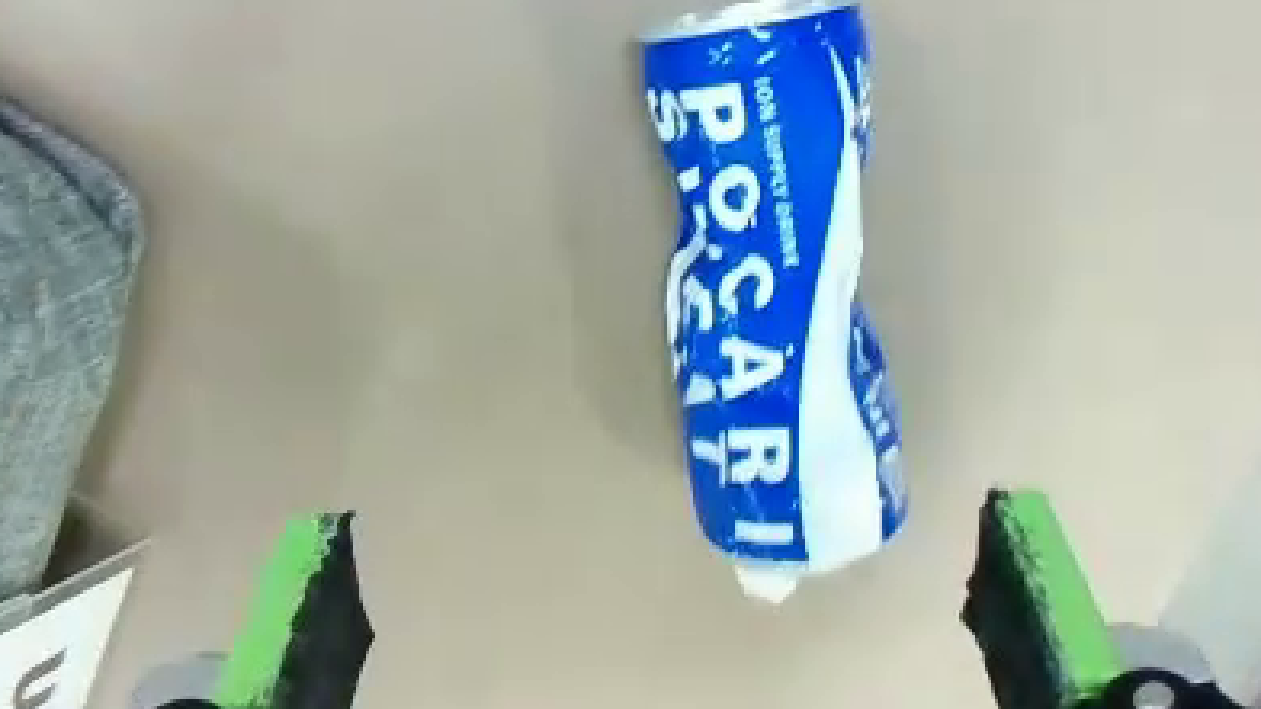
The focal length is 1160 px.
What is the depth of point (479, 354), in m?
0.288
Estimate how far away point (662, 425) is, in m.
0.296
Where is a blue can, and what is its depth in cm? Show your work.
Position in the image: (755, 85)
Endpoints: (750, 5), (804, 574)
Apparent span = √((804 − 750)² + (574 − 5)²) = 572 px
Physical span ≈ 12.6 cm
Distance from the camera = focal length × physical span / apparent span = 1160 × 12.6 / 572 = 25.6 cm
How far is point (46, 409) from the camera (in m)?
0.220
